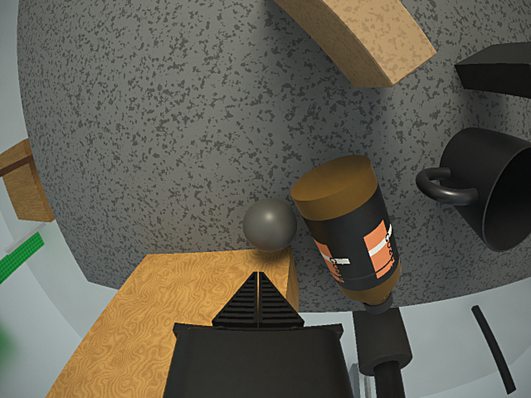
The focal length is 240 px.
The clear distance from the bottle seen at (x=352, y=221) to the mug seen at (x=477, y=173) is 26 millimeters.
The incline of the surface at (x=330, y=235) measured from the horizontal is 26°.
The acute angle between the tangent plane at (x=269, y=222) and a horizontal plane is 38°.
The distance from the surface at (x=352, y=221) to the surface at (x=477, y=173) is 93 millimeters.
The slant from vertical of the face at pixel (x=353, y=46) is 0°.
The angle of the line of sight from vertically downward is 27°.
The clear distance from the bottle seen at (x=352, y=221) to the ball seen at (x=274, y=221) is 8 millimeters.
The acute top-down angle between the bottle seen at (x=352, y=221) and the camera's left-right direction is 61°.
